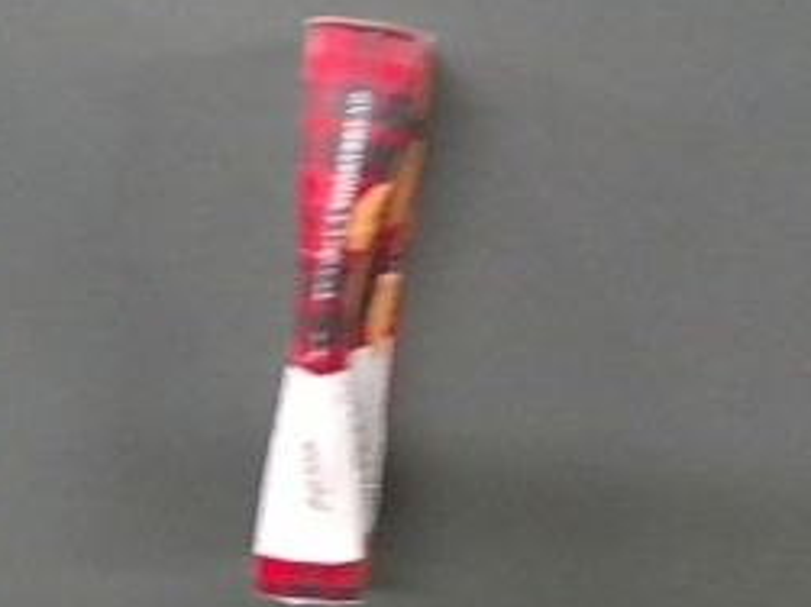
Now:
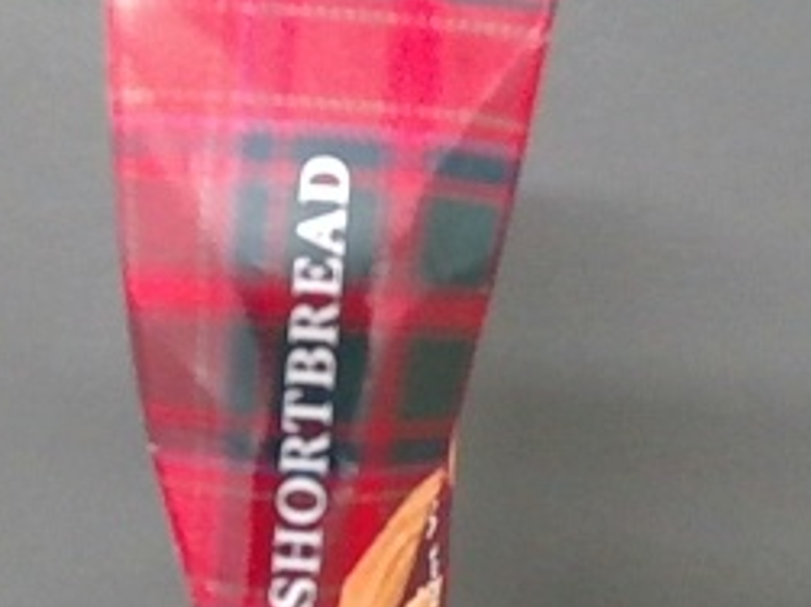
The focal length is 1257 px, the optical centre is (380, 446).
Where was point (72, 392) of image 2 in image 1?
[134, 261]
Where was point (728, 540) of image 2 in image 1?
[612, 396]
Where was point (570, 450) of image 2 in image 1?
[497, 322]
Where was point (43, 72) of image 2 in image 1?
[127, 26]
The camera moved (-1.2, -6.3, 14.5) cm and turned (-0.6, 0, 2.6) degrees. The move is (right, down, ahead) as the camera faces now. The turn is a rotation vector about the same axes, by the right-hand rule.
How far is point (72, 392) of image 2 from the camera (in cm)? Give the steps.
Match in image 1: (134, 261)
Lens distortion: small
Without the rotation = (134, 261) rotated by (0.6, 0, -2.6) degrees = (125, 259)
Shift in y = 259 - 392 = -133 px
Pixels from centre = 259 - 446 = -187 px
Depth = (focal length * move down - pixels from centre * move ahead) / shift = (1257 * (-6.3) - (-187) * 14.5) / (-133) = (-7919.1 - (-2711.5)) / (-133) = -5207.6 / (-133) = 39.2 cm
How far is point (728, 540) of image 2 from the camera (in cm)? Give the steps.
Match in image 1: (612, 396)
Lens distortion: small
Without the rotation = (612, 396) rotated by (0.6, 0, -2.6) degrees = (609, 372)
Shift in y = 372 - 540 = -168 px
Pixels from centre = 372 - 446 = -74 px
Depth = (focal length * move down - pixels from centre * move ahead) / shift = (1257 * (-6.3) - (-74) * 14.5) / (-168) = (-7919.1 - (-1073)) / (-168) = -6846.1 / (-168) = 40.8 cm
